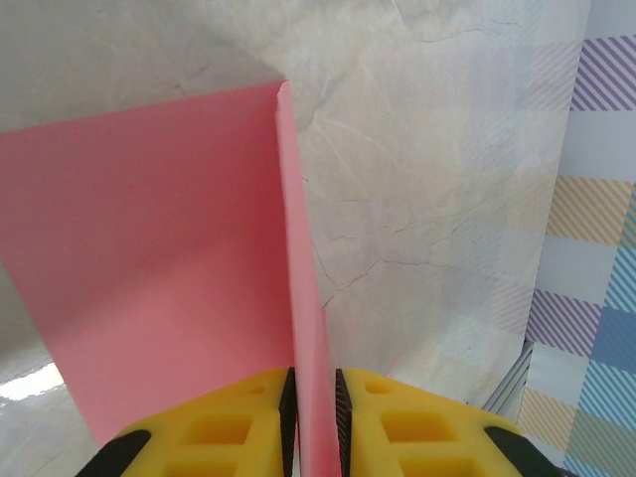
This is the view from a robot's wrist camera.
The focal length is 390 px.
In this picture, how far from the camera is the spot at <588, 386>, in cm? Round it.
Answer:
58 cm
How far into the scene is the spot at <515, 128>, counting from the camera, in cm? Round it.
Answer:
33 cm
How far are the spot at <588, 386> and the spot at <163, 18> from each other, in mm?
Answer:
715 mm
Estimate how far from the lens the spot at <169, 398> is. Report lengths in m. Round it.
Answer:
0.13 m
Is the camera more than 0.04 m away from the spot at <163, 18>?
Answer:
Yes
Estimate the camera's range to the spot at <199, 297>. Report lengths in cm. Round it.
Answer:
13 cm
